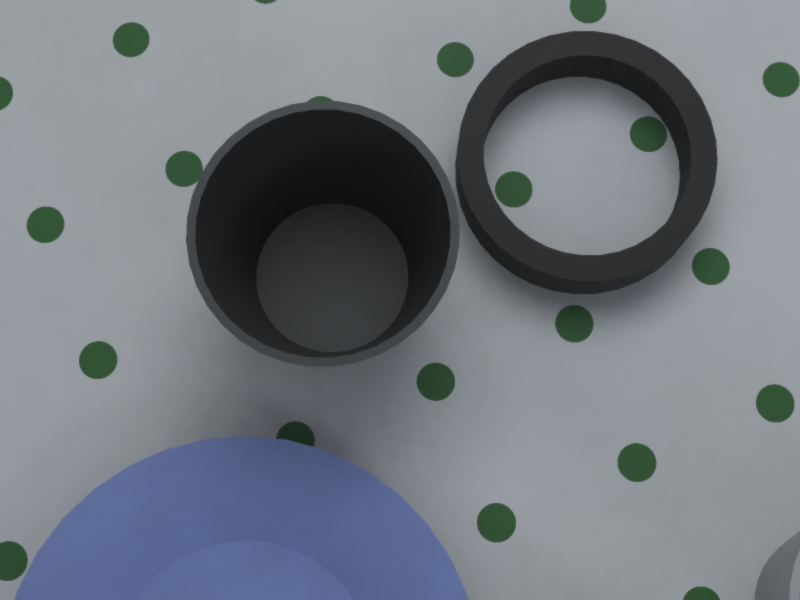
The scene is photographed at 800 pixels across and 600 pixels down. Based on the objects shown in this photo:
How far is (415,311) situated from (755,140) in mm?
162

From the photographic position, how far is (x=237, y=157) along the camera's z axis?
0.522 metres

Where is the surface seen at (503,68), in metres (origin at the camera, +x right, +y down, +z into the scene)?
(0.038, -0.086, 0.574)

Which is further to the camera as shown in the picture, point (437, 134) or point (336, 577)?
point (437, 134)

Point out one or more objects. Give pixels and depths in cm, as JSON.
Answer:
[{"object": "cup", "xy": [322, 233], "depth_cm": 58.2}]

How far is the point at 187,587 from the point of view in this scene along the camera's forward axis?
557 millimetres

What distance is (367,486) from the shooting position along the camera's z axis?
553 millimetres

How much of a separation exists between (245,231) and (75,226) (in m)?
0.073

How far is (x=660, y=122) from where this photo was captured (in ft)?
1.952

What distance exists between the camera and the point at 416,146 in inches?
20.23

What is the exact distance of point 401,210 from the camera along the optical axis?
561 millimetres

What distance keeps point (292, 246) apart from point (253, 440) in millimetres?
76

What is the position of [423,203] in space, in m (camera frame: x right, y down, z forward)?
(0.008, -0.033, 0.536)

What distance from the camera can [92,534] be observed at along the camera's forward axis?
55.2 cm

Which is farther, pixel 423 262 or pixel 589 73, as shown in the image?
pixel 589 73

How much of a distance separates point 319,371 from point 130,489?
81 millimetres

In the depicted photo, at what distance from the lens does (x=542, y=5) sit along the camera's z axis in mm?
604
